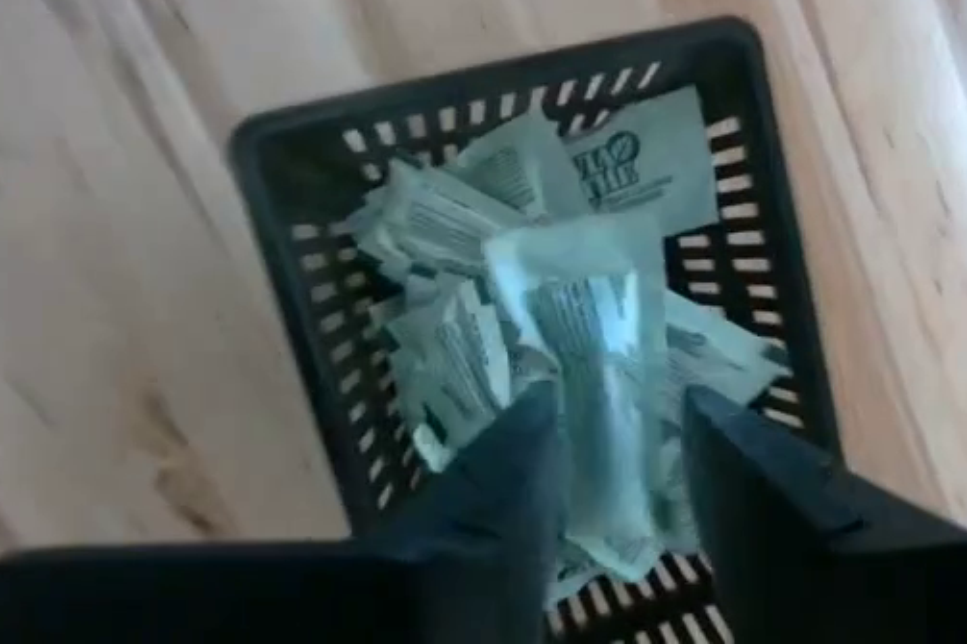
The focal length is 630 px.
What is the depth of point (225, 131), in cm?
16.6
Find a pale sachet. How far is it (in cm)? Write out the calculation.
Pixel: (641, 156)
Edges: (627, 106), (668, 234)
Apparent size = √((668 − 627)² + (234 − 106)²) = 134 px
True size ≈ 3.3 cm
Depth = focal length × true size / apparent size = 630 × 3.3 / 134 = 15.5 cm
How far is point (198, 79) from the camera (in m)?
0.164
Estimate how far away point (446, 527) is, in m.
0.060
